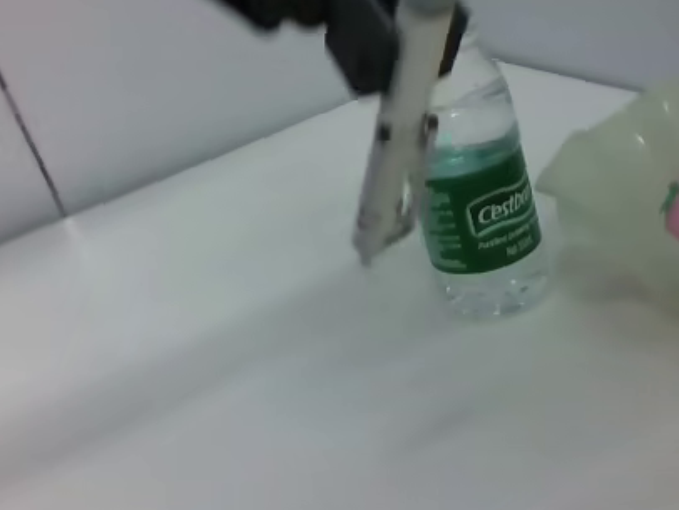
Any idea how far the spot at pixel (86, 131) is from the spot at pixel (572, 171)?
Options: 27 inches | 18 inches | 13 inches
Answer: 18 inches
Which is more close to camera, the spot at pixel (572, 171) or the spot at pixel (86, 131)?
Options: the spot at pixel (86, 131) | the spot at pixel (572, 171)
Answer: the spot at pixel (572, 171)
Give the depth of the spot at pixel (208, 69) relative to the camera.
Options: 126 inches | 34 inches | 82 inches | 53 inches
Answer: 34 inches
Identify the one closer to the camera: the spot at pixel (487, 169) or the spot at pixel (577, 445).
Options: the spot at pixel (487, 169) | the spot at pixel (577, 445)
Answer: the spot at pixel (577, 445)
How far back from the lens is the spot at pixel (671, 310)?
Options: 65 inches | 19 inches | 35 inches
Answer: 19 inches
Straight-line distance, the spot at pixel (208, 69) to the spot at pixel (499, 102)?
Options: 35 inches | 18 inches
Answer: 18 inches
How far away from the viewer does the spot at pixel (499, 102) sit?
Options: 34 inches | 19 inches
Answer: 19 inches
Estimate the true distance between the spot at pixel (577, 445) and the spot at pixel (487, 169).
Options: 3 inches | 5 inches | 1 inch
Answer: 5 inches
